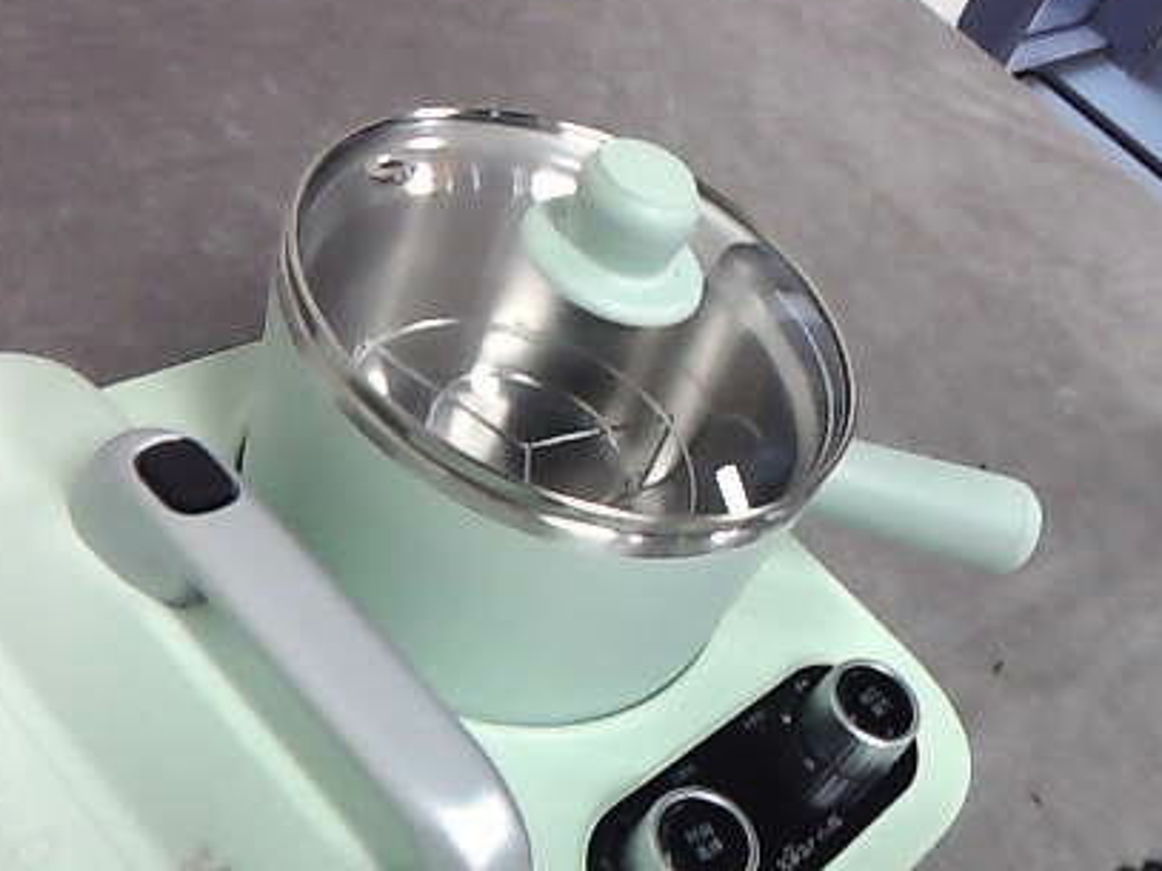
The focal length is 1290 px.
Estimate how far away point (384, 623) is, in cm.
33.8
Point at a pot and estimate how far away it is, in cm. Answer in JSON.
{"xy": [483, 298], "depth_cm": 35.6}
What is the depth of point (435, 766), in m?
0.264
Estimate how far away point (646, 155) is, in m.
0.321
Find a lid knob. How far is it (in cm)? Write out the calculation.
Pixel: (603, 241)
Edges: (612, 141), (612, 321)
Apparent size = 321 - 141 = 180 px
True size: about 4.3 cm
Distance from the camera = focal length * true size / apparent size = 1290 * 4.3 / 180 = 30.8 cm
